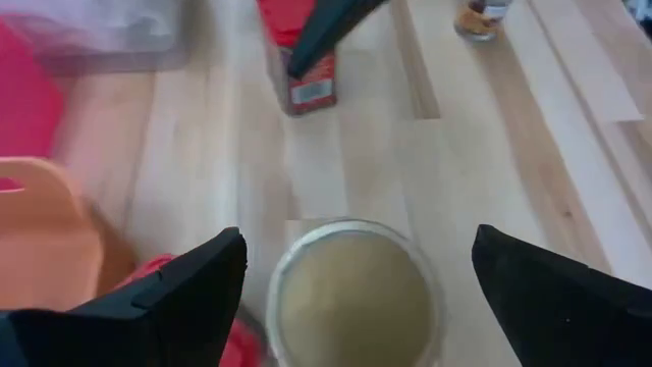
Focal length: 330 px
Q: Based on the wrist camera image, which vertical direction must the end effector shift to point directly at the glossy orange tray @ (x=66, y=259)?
down
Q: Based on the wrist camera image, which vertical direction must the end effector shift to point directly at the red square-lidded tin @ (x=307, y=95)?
up
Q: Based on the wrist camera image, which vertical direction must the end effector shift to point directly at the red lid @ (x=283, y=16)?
up
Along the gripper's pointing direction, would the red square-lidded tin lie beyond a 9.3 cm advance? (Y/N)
Y
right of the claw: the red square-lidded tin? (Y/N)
N
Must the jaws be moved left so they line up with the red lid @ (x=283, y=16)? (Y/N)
Y
